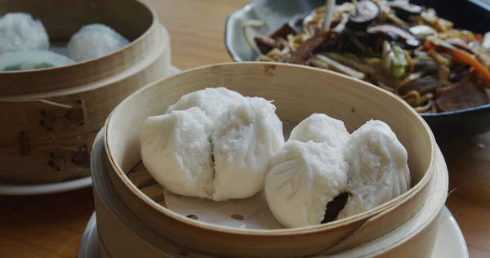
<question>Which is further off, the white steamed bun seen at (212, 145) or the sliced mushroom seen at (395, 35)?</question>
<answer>sliced mushroom</answer>
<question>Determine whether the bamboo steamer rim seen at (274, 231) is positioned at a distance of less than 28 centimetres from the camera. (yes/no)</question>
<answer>No</answer>
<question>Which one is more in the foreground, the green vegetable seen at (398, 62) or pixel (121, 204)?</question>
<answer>pixel (121, 204)</answer>
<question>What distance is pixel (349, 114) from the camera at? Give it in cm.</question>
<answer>49.0</answer>
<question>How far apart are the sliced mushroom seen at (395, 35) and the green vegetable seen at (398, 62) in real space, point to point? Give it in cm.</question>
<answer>3.1</answer>
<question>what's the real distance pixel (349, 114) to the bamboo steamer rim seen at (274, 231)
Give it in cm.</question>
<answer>15.3</answer>
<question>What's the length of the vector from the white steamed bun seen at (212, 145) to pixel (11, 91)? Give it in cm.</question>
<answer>16.1</answer>
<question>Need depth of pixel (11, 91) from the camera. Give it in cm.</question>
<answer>51.6</answer>
